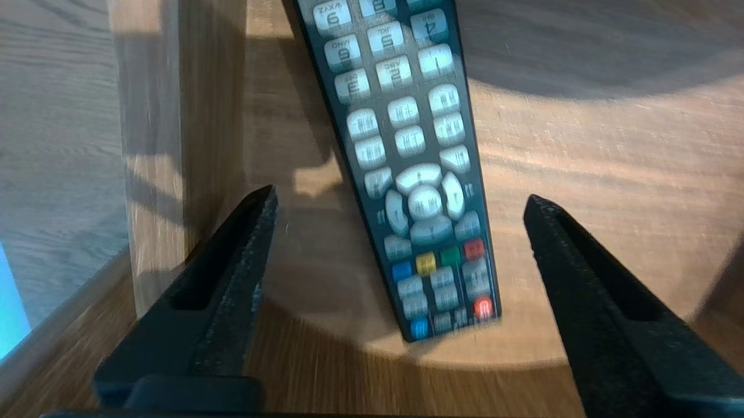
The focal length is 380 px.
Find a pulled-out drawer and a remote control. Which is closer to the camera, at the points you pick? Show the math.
Pulled-out drawer: pixel (581, 174), depth ≈ 16.9 cm
Remote control: pixel (407, 146), depth ≈ 14.1 cm
Depths: 14.1 < 16.9
Closer: remote control
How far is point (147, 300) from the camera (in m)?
0.10
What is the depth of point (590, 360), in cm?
8.3
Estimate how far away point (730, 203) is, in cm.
18.1
